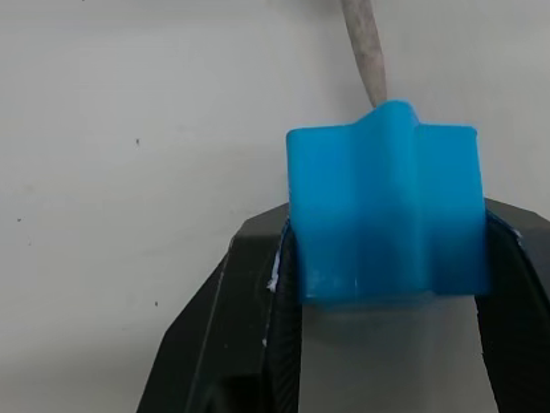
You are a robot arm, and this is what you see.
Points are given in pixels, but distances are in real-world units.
Measure the point at (378, 387) to the point at (529, 332), straight line. 3.2 centimetres
Can you tell how far the point at (416, 264) is from the camera? 7.4 centimetres
What's the distance from my viewpoint to the point at (534, 234)? 7.0 centimetres
What depth does the camera see the point at (81, 183) at? 10.7 centimetres
Does the point at (211, 112) fall at a range of less than 7 centimetres from the camera? Write 1 for yes and 0 for no. 0
Give the depth of the point at (312, 271) relative to the camera. 8.0 centimetres
What's the distance to the point at (529, 332) from the camera position? 6.4 centimetres
